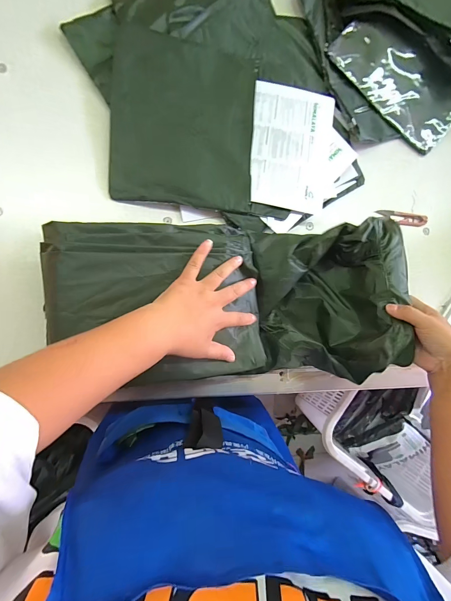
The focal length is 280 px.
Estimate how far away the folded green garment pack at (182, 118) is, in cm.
45.2
